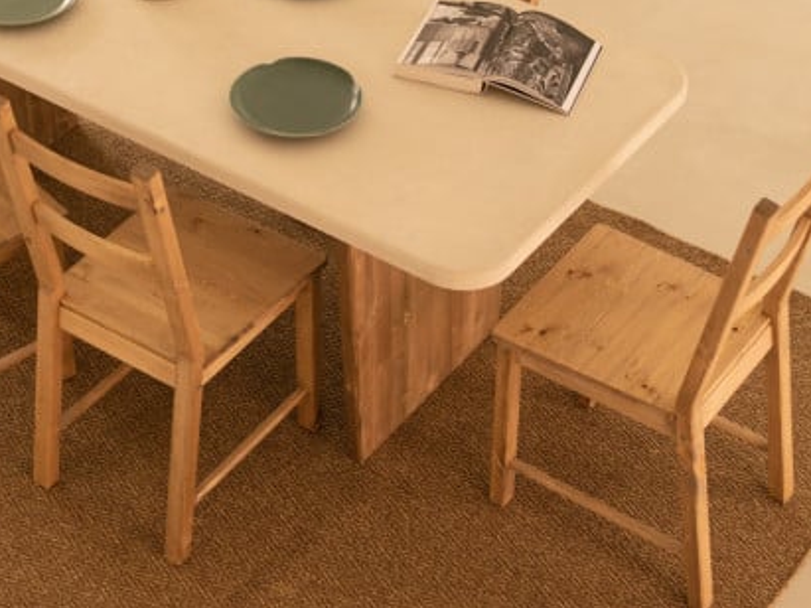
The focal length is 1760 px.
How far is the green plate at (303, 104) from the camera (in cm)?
299.0
